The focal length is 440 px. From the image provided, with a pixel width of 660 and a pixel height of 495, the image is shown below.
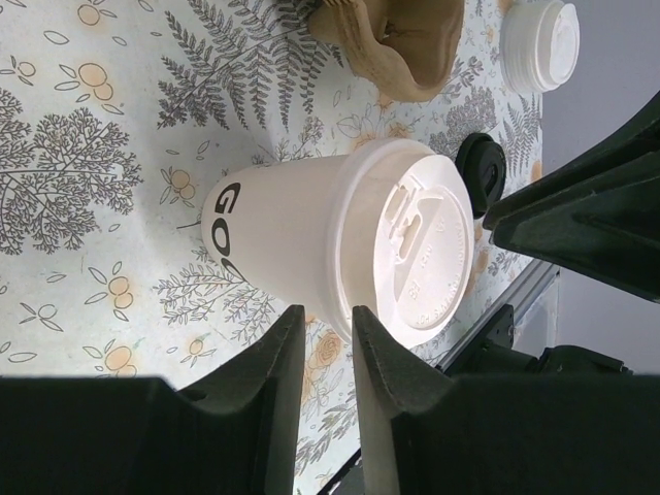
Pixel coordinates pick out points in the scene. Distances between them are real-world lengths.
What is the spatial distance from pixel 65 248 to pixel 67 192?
2.4 centimetres

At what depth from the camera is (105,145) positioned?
7.95 inches

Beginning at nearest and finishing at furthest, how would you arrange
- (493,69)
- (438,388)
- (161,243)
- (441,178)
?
(438,388), (441,178), (161,243), (493,69)

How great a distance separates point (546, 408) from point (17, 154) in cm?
20.9

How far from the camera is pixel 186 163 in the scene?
0.758 ft

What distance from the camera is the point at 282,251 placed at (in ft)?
0.586

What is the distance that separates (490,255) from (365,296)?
0.415 m

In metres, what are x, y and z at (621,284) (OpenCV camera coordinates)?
(0.132, 0.017, 0.197)

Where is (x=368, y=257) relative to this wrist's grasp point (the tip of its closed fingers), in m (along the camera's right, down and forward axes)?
(0.013, -0.017, 0.002)

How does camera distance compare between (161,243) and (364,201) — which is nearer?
(364,201)

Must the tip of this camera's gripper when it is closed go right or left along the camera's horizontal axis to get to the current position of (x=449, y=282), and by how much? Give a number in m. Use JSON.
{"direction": "right", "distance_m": 0.053}

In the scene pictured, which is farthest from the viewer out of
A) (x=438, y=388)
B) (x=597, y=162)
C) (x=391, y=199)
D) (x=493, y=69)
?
(x=493, y=69)

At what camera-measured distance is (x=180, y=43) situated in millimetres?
220

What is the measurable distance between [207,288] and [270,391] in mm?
185

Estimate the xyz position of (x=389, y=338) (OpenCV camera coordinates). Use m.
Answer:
(0.015, 0.022, 0.109)

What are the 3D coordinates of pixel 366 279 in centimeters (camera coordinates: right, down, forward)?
(1.3, 1.1, 15.3)

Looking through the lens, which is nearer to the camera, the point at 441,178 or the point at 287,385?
the point at 287,385

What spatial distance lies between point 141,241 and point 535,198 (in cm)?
19.1

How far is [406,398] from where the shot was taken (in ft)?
0.231

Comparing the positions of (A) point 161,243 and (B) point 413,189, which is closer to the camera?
(B) point 413,189

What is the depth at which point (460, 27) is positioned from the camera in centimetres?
29.7

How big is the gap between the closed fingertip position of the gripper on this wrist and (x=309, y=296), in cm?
2.1

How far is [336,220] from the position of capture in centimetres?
15.5

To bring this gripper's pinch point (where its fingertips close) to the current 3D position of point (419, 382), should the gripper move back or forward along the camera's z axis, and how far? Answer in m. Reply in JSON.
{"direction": "back", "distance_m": 0.069}

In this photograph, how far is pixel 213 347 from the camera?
10.25 inches

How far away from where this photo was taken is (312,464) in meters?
0.343

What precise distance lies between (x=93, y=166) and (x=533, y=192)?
0.203 meters
